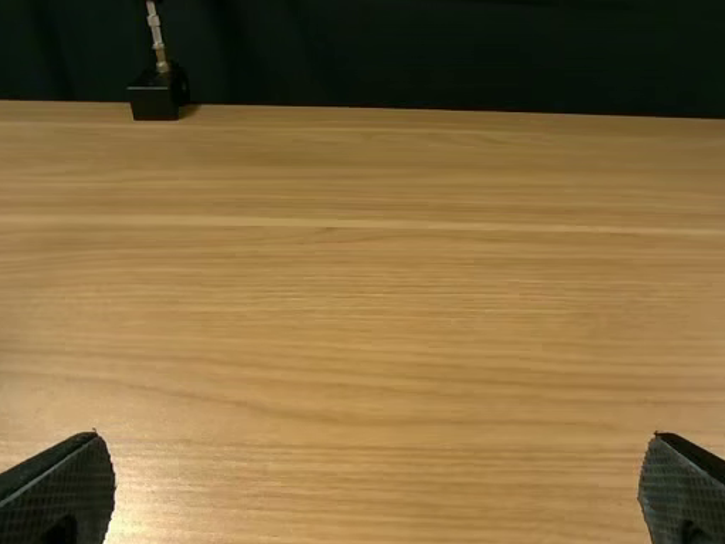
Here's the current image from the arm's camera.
Can you tell how far point (101,320) is from the camera (centimetres)? A rough figure will do. Tell me briefly. Answer: I'd say 33 centimeters.
quick q: point (297,34) under 130 centimeters from the cam? Answer: Yes.
What's the camera's distance to point (637,161) (centimetres)? A rough figure will do. Tell me briefly. Answer: The camera is 50 centimeters from point (637,161).
